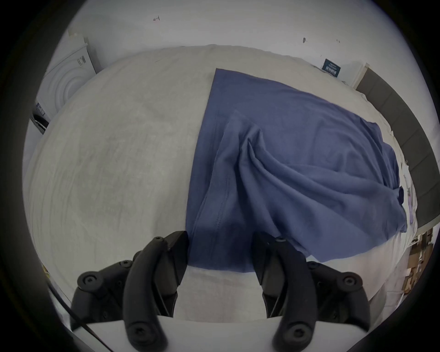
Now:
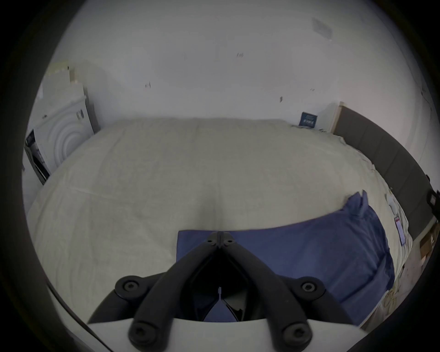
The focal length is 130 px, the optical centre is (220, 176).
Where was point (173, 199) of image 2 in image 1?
[183, 83]
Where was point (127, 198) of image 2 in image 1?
[128, 92]
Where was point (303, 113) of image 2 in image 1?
[326, 60]
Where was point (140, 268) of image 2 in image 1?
[125, 150]
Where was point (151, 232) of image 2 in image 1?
[150, 109]
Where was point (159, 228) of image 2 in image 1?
[162, 105]
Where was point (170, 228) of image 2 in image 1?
[175, 102]
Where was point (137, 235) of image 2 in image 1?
[133, 116]
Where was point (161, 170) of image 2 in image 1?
[170, 69]
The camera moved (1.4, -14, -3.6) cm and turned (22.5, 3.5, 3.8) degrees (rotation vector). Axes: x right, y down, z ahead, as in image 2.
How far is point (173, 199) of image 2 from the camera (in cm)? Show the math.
In image 1: (183, 83)
Lens distortion: too large to triangulate
Depth by eye: about 29.0 cm
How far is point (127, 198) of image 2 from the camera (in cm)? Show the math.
In image 1: (128, 92)
Lens distortion: too large to triangulate
Depth by eye: about 27.8 cm
